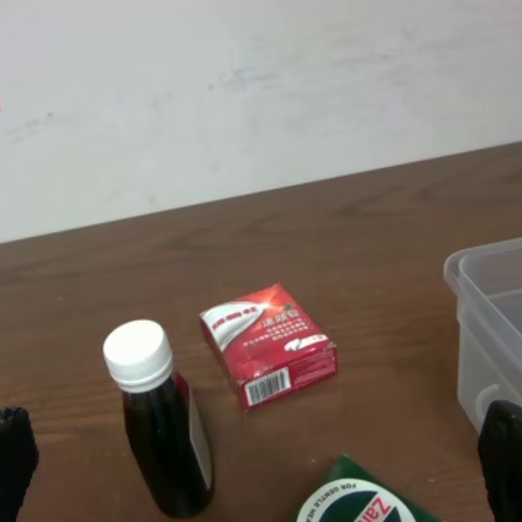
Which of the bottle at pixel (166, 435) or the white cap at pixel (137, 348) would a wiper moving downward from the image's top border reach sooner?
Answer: The white cap
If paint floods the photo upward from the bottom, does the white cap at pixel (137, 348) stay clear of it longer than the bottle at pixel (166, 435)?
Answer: Yes
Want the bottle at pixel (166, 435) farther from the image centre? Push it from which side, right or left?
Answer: Right
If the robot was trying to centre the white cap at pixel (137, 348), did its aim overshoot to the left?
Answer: No
